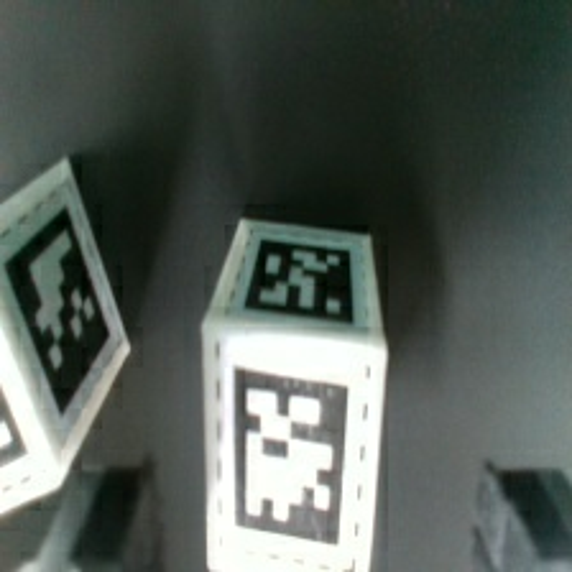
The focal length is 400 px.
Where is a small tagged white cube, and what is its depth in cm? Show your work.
Location: (294, 351)
Opposite edges: (205, 395), (384, 395)
Size in pixels = 384 − 205 = 179 px
Physical size ≈ 3.1 cm
Depth = focal length × physical size / size in pixels = 400 × 3.1 / 179 = 6.9 cm
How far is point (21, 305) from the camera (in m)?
0.08
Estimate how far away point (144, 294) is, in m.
0.10
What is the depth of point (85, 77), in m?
0.09
